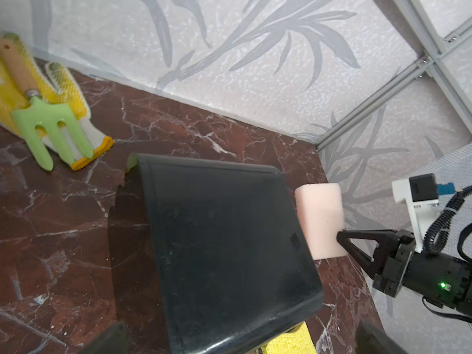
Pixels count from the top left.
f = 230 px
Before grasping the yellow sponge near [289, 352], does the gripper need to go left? no
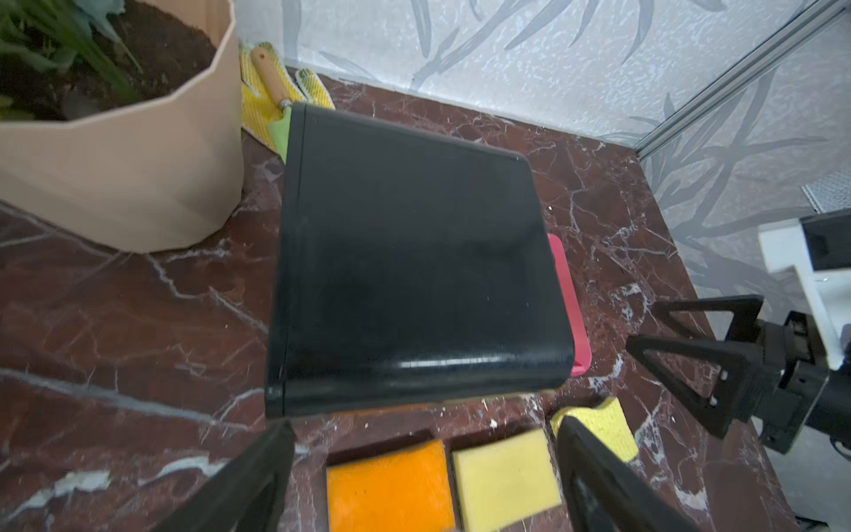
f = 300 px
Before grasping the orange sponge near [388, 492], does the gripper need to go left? yes
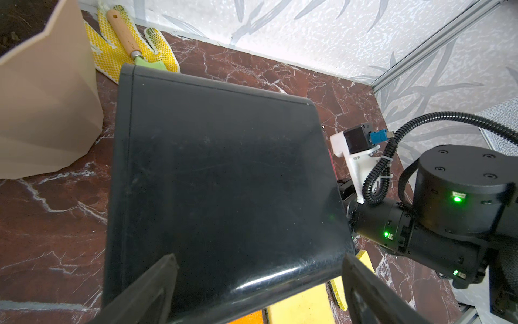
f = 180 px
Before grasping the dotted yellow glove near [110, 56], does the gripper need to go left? yes
